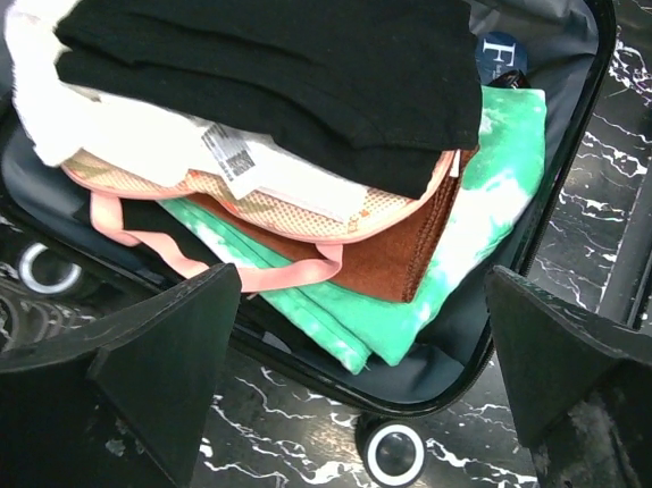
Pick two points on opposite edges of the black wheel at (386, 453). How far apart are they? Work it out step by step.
True size ≈ 5.6 cm
Edges: (357, 447), (425, 461)
Size in the image = √((425 - 357)² + (461 - 447)²) = 69 px
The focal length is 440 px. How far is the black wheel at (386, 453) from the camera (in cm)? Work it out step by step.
Depth = focal length × true size / size in the image = 440 × 5.6 / 69 = 35.7 cm
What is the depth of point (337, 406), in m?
0.40
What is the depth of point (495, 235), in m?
0.34
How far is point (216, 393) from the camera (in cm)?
40.1
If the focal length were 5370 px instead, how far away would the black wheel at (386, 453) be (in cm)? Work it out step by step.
Depth = focal length × true size / size in the image = 5370 × 5.6 / 69 = 435.8 cm
